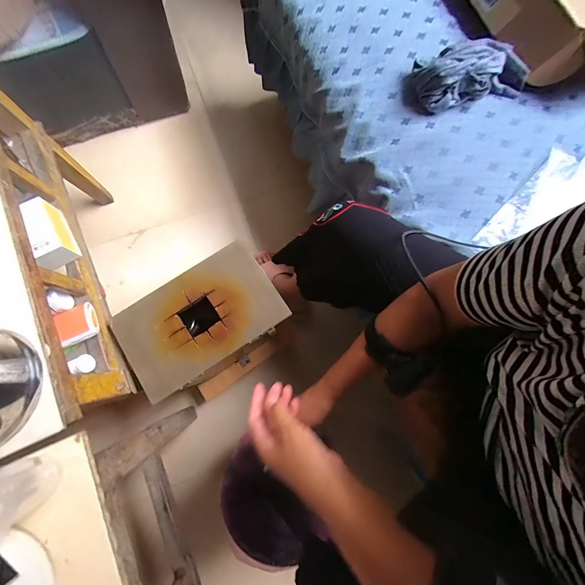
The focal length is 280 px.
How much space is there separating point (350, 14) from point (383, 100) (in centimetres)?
21.6

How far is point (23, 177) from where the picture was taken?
55.5 centimetres

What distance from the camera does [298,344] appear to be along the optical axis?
90.1 centimetres

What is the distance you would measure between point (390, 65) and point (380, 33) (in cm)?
8.5

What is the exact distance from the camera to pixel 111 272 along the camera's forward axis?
92.5 centimetres

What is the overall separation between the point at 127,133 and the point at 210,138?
30.9 cm

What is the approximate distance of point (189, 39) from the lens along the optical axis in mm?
1143

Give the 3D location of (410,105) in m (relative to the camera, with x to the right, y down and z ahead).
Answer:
(0.232, -0.367, 0.550)

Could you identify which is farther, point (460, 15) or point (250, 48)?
point (250, 48)

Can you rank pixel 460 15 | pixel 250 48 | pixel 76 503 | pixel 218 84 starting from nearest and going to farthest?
1. pixel 76 503
2. pixel 460 15
3. pixel 250 48
4. pixel 218 84

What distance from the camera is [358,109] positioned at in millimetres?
584

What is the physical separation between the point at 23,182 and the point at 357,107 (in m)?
0.69

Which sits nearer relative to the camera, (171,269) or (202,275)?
(202,275)

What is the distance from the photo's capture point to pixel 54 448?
1.115 ft

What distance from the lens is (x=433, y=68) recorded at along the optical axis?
523 mm

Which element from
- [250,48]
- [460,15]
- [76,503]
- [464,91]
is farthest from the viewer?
[250,48]

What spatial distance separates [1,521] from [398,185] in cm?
73.7

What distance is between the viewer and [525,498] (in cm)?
26.9

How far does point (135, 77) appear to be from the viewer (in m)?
0.93

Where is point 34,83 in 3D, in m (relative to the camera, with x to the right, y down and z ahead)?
(-0.779, -0.631, 0.845)

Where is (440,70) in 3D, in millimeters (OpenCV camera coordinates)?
(273, -409, 517)

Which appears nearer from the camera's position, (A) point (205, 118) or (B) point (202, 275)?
(B) point (202, 275)

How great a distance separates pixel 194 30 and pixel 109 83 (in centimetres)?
47.4
